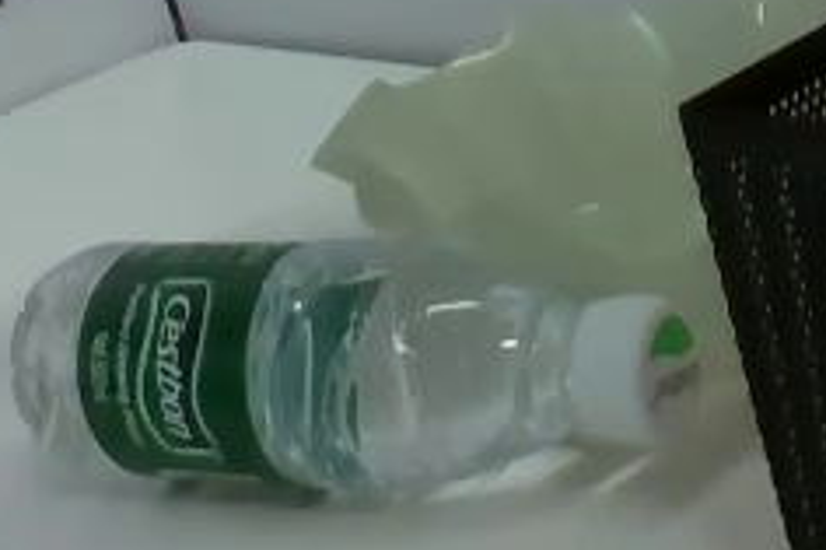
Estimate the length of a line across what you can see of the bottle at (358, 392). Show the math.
True size ≈ 6.0 cm
Opposite edges: (358, 239), (358, 495)
Apparent size = 495 - 239 = 256 px
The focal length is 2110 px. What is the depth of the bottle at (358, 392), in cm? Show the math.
Depth = focal length * true size / apparent size = 2110 * 6.0 / 256 = 49.5 cm
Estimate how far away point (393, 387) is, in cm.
47.8
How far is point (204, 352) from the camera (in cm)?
50.2
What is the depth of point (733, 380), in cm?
51.9
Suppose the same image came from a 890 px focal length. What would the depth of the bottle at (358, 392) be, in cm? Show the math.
Depth = focal length * true size / apparent size = 890 * 6.0 / 256 = 20.9 cm
